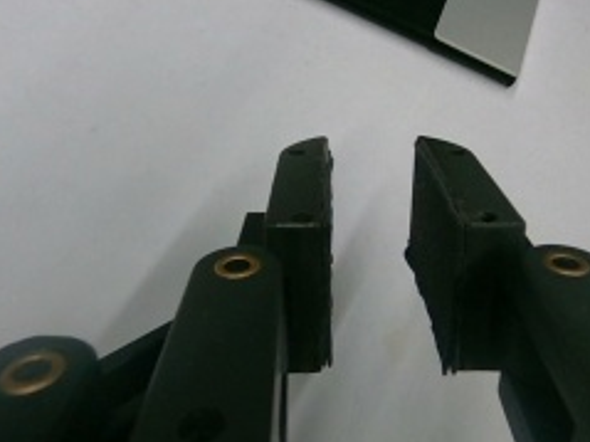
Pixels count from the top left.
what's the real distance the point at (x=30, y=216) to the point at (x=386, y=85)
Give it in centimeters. roughly 10.0 centimeters
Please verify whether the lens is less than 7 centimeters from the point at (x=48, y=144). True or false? false
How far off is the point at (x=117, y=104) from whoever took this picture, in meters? roughly 0.140 meters
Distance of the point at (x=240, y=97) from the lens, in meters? roughly 0.147 meters
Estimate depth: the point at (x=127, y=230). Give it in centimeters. roughly 12.8 centimeters
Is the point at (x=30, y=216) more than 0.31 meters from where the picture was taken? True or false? false
